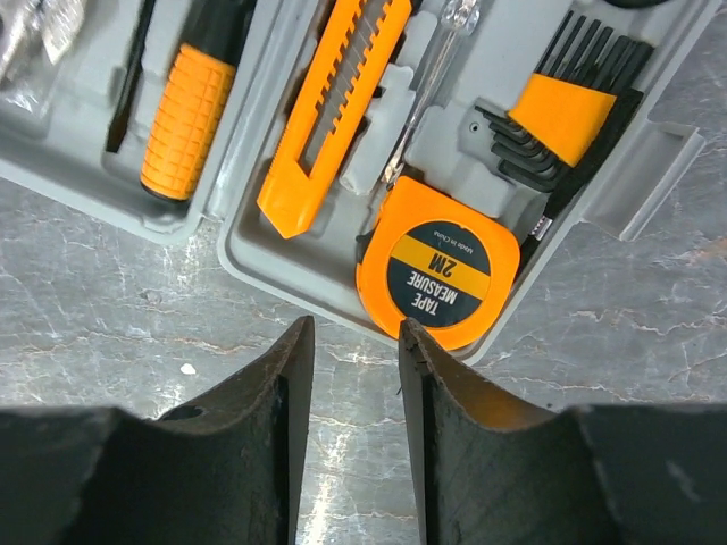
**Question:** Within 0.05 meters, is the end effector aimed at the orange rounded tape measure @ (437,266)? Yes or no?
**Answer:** yes

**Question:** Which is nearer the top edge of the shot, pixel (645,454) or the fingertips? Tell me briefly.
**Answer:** The fingertips are closer to the top edge than pixel (645,454).

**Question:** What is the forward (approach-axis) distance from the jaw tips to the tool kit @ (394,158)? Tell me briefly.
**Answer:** The tool kit: 0.059 meters.

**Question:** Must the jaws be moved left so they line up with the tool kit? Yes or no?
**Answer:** no

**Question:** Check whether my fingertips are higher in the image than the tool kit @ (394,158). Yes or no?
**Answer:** No.

